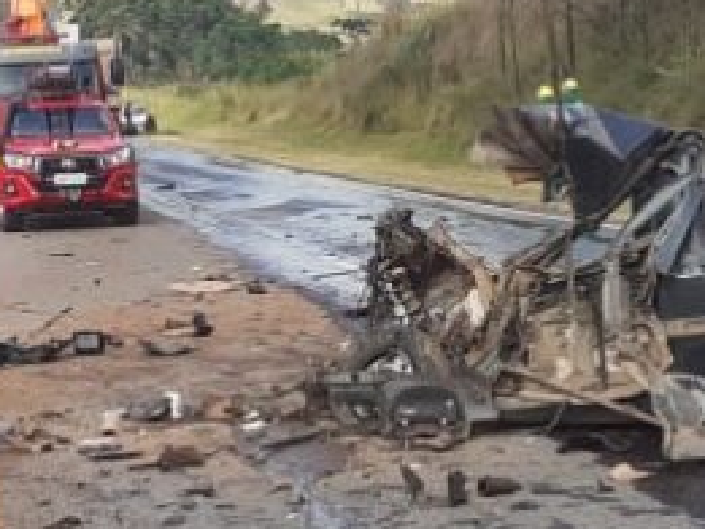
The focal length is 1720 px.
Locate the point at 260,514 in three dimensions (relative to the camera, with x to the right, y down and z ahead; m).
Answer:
(-0.37, 1.02, 7.07)

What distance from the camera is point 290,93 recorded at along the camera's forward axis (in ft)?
191

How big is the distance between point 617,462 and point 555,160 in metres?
1.98

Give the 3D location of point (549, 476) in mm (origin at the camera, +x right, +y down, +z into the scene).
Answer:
(855, 916, 7428)

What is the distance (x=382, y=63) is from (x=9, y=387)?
38.6 m

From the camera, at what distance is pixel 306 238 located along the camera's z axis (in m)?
19.8

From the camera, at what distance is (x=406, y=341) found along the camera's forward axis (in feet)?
28.8

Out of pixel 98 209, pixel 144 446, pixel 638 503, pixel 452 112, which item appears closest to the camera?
pixel 638 503

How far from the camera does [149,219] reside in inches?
943

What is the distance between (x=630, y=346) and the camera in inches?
316

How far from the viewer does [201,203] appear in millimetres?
27003

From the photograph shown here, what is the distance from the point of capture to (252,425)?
887cm

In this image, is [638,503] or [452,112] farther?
[452,112]

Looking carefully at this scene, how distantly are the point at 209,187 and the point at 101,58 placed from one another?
332cm

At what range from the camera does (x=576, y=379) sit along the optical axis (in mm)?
8148

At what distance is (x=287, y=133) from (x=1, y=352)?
4137cm

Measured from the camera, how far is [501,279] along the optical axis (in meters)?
8.52

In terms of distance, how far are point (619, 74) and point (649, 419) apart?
26.3m

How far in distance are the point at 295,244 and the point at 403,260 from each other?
928 cm

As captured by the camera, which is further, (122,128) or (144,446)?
(122,128)

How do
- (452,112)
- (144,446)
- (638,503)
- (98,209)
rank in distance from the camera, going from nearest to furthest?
(638,503)
(144,446)
(98,209)
(452,112)

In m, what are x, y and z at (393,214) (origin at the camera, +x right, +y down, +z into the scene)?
(0.24, -0.30, 10.20)
